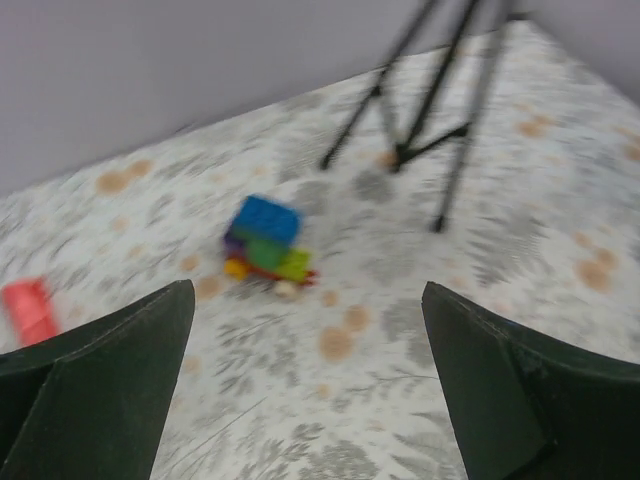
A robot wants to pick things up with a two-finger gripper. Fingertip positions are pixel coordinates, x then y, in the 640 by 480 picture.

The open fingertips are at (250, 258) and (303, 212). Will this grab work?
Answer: Yes

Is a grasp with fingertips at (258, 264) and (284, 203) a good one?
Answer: Yes

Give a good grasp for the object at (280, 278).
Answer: [[218, 225], [309, 240]]

